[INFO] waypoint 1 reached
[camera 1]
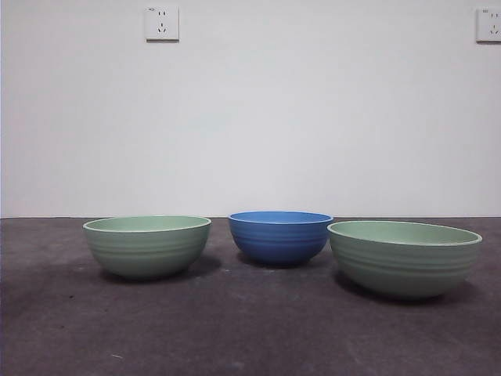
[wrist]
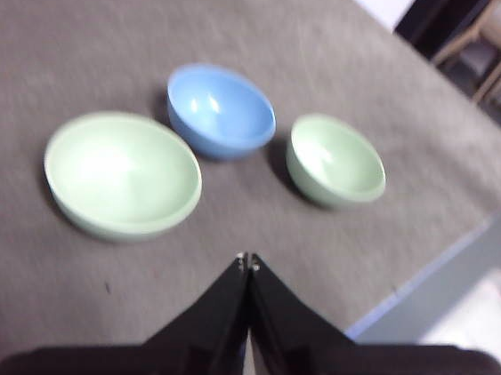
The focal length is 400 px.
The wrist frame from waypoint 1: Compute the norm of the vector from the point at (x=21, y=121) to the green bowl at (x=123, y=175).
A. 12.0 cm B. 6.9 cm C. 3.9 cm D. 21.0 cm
A
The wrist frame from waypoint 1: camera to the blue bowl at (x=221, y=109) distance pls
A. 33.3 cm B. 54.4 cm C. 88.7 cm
B
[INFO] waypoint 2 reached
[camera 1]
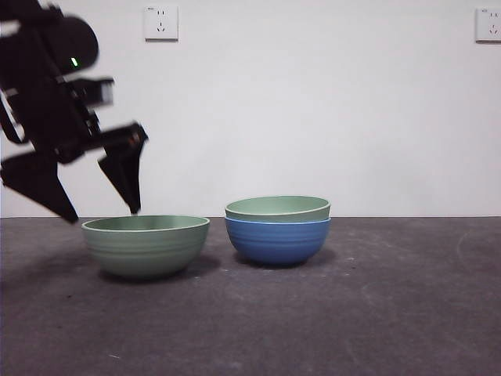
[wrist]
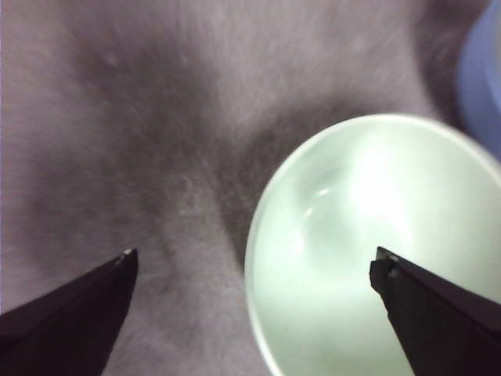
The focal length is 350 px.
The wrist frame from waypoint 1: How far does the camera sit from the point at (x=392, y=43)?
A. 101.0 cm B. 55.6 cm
A
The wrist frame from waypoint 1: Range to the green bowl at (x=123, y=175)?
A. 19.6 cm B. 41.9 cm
B
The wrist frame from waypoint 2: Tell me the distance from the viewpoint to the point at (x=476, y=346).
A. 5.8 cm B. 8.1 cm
B
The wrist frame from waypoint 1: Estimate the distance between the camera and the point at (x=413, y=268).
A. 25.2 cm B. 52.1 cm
B
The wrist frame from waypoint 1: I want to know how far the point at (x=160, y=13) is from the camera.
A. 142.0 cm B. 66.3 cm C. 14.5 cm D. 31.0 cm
B
